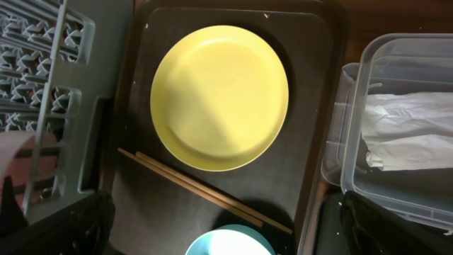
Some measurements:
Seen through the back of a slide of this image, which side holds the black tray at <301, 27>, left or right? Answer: left
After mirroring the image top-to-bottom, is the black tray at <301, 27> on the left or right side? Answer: right
